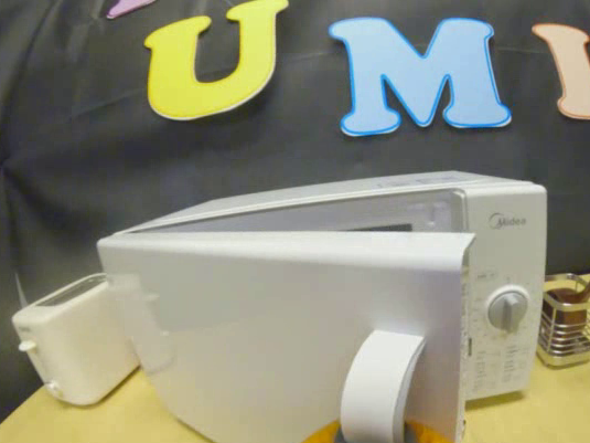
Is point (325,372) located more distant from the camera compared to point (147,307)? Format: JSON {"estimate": false}
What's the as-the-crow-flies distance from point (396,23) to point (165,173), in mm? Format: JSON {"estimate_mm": 614}
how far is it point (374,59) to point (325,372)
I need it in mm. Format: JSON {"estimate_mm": 707}
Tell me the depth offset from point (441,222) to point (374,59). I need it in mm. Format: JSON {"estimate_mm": 379}
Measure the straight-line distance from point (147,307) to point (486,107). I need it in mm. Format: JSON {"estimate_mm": 728}
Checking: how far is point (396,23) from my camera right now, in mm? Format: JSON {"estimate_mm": 644}
